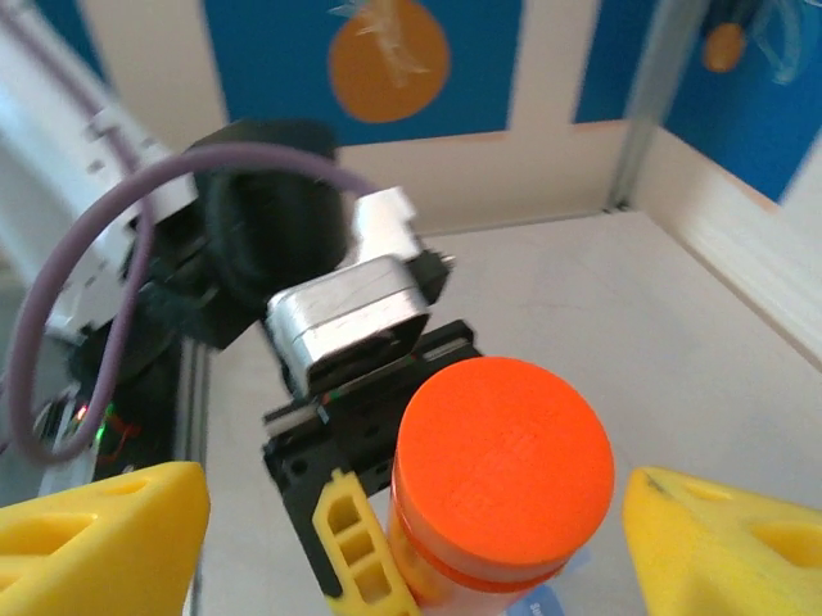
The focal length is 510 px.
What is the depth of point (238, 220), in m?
0.211
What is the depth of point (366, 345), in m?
0.150
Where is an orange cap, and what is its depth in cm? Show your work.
Pixel: (504, 467)
Opposite edges: (398, 436), (608, 506)
Apparent size = √((608 − 398)² + (506 − 436)²) = 221 px
Actual size ≈ 4.8 cm
Distance = focal length × actual size / apparent size = 510 × 4.8 / 221 = 11.1 cm
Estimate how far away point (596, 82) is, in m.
0.772
